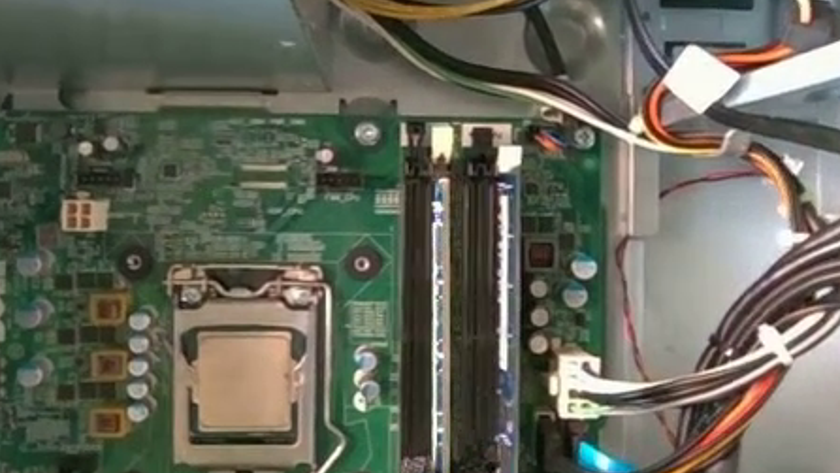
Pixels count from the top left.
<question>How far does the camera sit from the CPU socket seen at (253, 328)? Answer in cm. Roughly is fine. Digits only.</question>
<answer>24</answer>
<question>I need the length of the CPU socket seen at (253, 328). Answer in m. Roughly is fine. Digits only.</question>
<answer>0.07</answer>
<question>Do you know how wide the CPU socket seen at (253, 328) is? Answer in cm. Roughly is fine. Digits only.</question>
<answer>5</answer>
